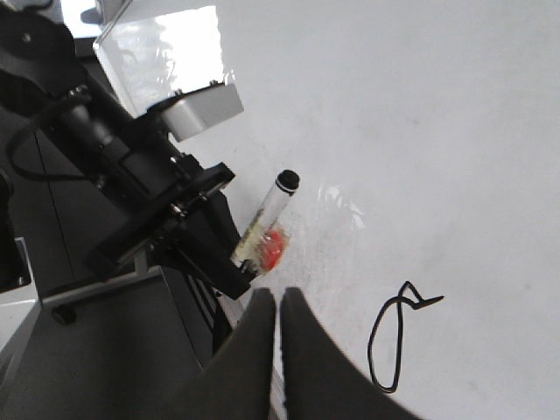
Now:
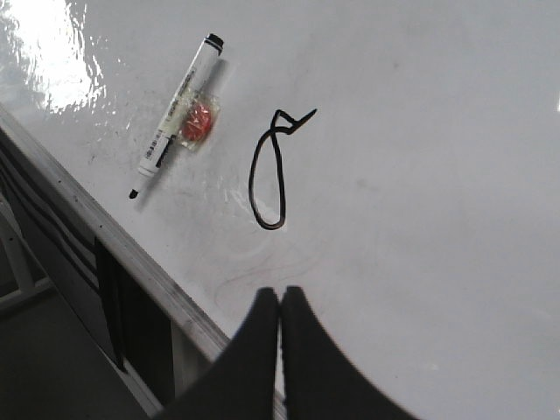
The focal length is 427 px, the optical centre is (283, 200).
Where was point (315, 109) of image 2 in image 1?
[442, 296]
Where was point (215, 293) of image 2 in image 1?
out of view
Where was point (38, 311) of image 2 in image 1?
[147, 293]
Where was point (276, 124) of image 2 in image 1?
[404, 294]
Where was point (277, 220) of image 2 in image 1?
[390, 386]
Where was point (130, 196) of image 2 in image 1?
hidden
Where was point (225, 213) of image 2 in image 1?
hidden
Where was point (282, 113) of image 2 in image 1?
[411, 286]
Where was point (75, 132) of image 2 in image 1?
hidden
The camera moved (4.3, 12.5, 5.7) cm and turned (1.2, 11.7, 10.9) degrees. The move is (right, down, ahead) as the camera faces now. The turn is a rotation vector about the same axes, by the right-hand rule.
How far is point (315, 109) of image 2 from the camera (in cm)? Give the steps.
In image 1: (442, 296)
Lens distortion: small
With the camera's turn undone = (442, 296) rotated by (-1.2, -11.7, -10.9) degrees = (364, 278)
Disparity in y = 278 - 109 = 169 px
Pixels from centre = 278 - 200 = 78 px
Depth = (focal length * move down - pixels from centre * move ahead) / disparity = (427 * 12.5 - 78 * 5.7) / 169 = (5337.5 - 444.6) / 169 = 4892.9 / 169 = 29.0 cm
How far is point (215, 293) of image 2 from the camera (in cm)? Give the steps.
In image 1: out of view, so can't triangulate
Estimated depth ≈ 29.3 cm
